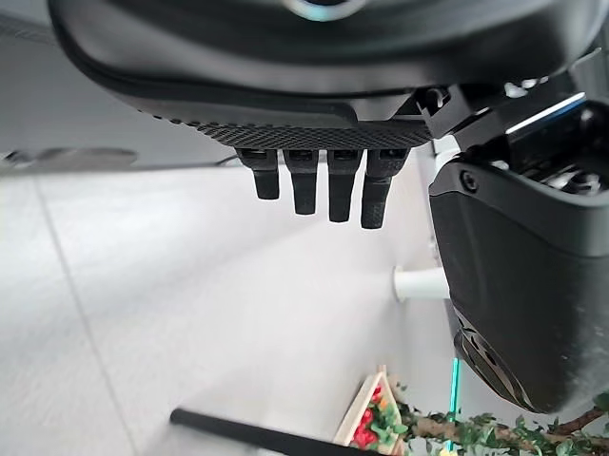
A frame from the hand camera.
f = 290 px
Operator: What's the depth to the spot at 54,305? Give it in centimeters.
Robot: 45.5 centimetres
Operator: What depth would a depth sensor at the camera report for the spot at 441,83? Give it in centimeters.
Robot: 5.2 centimetres
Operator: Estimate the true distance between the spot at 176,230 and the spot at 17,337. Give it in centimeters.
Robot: 31.9 centimetres
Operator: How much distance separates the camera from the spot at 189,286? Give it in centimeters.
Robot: 67.1 centimetres
